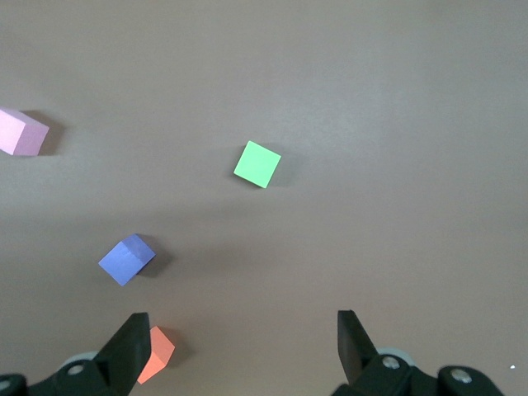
1. So that the arms' paths don't cross, which object should the left-hand arm in the image handle, the green block at x=257, y=164 or the purple block at x=130, y=255?
The purple block.
2. If the purple block at x=130, y=255 were slid straight toward the green block at x=257, y=164, would it move right or left across the image?
Right.
